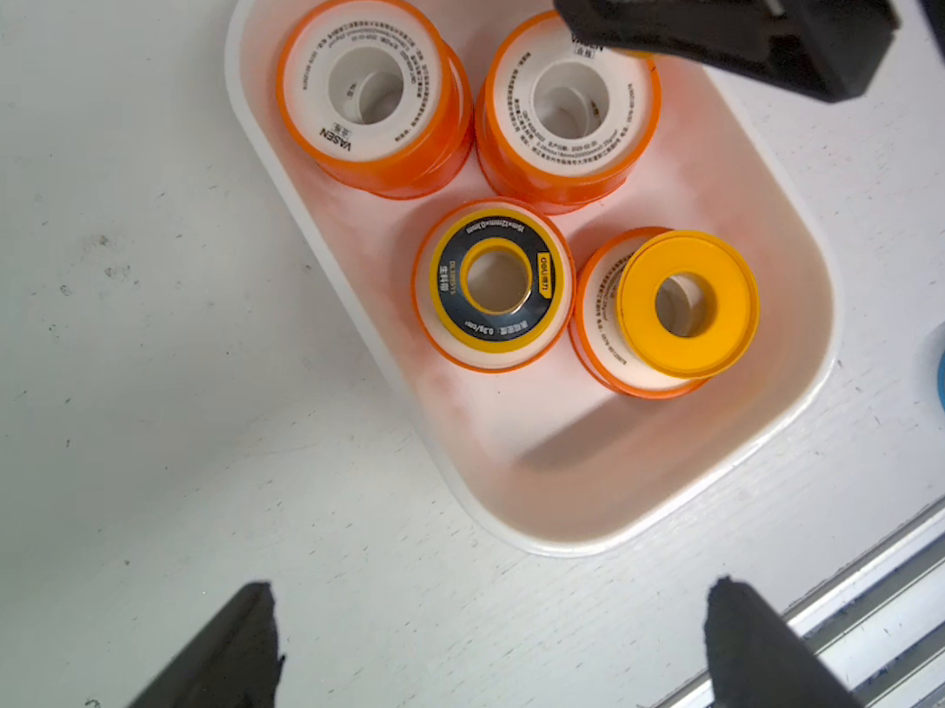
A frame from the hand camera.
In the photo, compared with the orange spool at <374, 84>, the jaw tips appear lower.
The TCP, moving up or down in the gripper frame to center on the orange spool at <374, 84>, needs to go 4.6 cm up.
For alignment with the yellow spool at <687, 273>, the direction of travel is right.
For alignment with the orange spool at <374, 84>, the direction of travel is left.
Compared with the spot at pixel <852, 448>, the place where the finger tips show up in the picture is lower.
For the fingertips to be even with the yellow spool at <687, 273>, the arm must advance 15.3 cm.
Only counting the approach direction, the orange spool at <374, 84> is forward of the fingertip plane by 19.6 cm.
